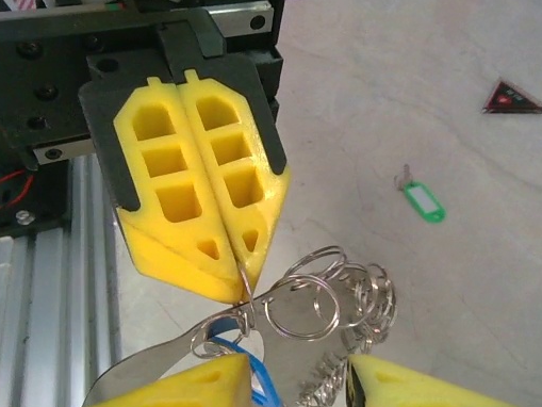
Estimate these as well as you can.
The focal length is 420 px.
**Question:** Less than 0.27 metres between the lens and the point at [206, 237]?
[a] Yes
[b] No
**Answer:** a

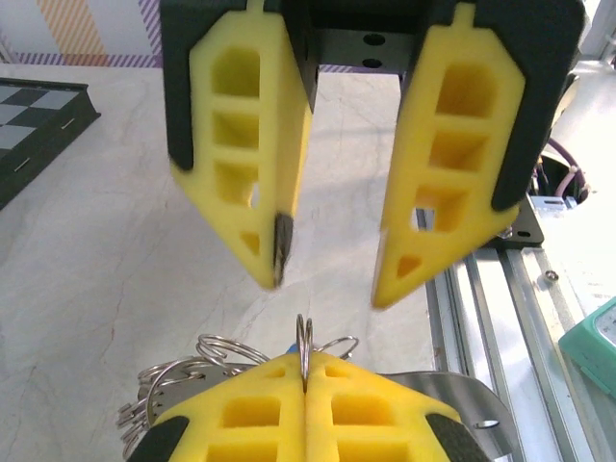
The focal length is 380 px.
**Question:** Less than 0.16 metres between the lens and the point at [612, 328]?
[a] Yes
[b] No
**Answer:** b

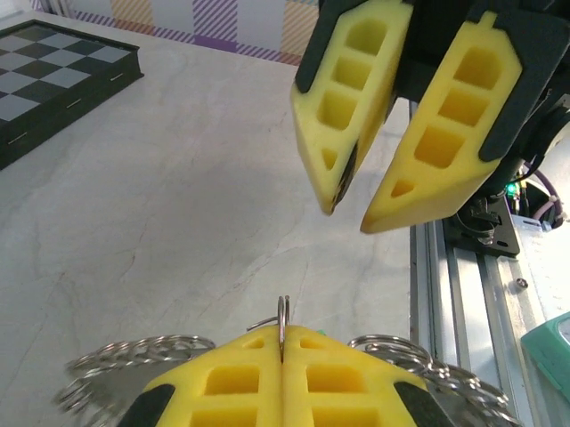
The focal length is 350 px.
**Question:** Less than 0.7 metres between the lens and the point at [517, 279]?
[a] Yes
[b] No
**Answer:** a

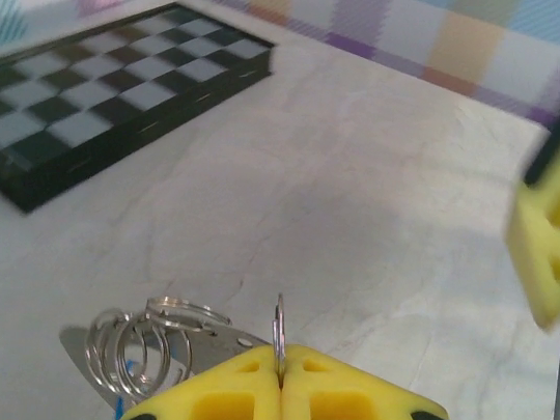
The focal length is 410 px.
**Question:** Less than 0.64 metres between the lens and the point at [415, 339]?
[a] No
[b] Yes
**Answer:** b

